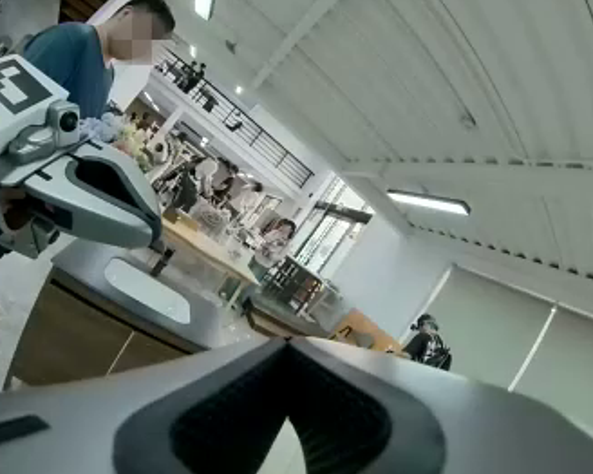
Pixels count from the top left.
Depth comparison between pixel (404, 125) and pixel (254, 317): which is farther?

The farther one is pixel (254, 317).

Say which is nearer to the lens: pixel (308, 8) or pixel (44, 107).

Pixel (44, 107) is nearer.

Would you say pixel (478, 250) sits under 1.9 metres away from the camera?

no

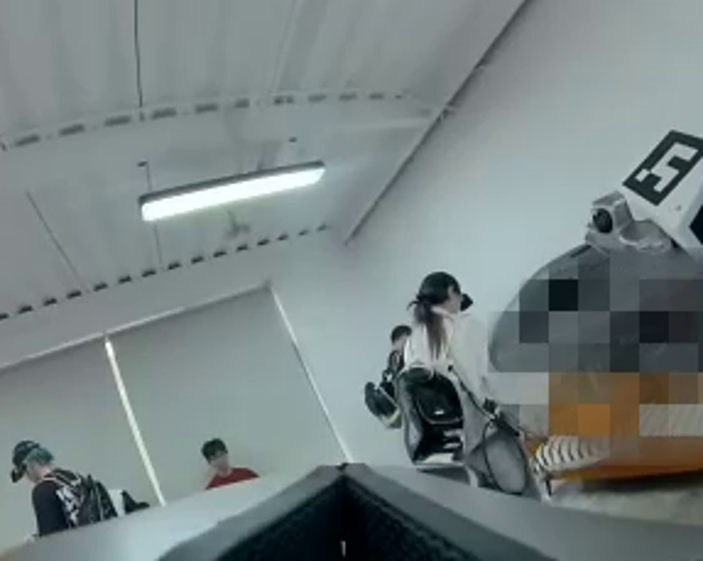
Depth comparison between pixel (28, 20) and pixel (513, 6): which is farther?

The farther one is pixel (513, 6).

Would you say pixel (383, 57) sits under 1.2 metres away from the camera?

no

